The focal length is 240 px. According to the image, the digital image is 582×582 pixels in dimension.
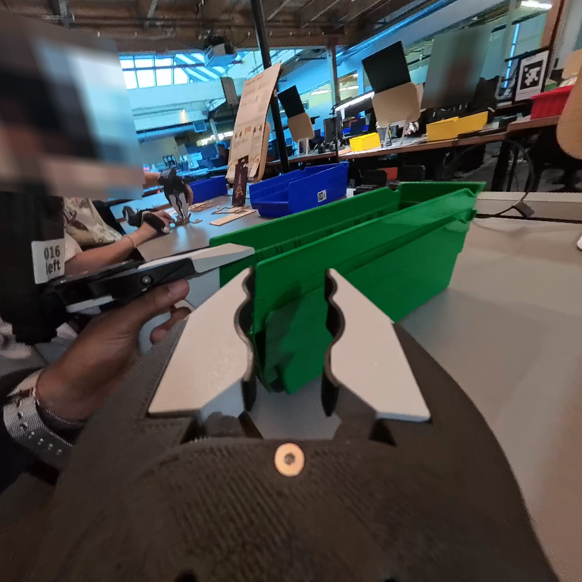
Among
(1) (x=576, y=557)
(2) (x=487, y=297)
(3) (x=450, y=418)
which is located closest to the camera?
(3) (x=450, y=418)

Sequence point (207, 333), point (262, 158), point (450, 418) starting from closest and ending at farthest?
point (450, 418) < point (207, 333) < point (262, 158)

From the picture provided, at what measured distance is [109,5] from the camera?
4066 millimetres

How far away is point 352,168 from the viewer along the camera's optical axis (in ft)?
7.477

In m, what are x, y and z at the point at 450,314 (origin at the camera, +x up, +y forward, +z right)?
(-0.028, 0.292, 0.191)

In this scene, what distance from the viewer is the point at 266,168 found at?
121.18 inches

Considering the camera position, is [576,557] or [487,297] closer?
[576,557]

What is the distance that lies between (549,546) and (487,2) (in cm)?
788.8

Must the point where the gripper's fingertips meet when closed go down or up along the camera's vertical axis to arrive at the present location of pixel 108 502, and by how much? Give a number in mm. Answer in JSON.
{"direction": "down", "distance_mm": 53}

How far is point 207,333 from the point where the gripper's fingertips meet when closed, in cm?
7.9

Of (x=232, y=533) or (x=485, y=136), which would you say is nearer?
(x=232, y=533)

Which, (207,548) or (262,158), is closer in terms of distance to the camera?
(207,548)

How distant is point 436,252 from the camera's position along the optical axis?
27.5cm

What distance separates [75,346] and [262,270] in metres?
0.161

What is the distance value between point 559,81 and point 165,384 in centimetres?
481.6

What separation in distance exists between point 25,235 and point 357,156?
7.372ft

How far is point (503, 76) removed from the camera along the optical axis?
4.298 m

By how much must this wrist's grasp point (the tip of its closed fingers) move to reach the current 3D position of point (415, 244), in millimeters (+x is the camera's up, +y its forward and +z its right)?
(32, 90, 124)

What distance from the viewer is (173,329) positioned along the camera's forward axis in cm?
8.8

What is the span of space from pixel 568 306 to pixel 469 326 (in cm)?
10.6

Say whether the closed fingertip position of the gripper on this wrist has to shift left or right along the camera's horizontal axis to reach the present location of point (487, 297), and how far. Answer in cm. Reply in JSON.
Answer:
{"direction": "right", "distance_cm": 24.4}

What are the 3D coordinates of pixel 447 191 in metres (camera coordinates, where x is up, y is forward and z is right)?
(0.117, 0.288, 0.185)

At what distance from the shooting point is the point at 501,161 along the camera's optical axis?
163.2 cm

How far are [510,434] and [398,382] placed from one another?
18.7 centimetres

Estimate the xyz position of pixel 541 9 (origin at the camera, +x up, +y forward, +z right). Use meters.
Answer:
(4.718, 4.093, 4.199)

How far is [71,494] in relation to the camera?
0.048 metres

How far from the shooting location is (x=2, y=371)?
0.480 metres
